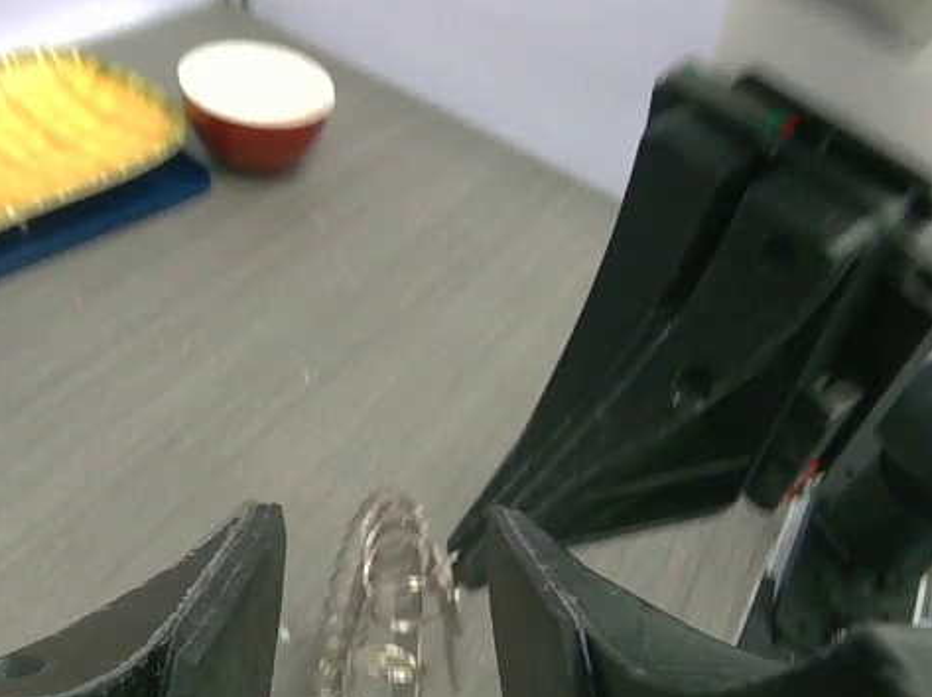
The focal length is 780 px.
Q1. What is the depth value of the red bowl at (x=257, y=97)?
A1. About 61.6 centimeters.

Q2. To grasp the red bowl at (x=257, y=97), what opening width is needed?
A2. About 10.6 centimeters.

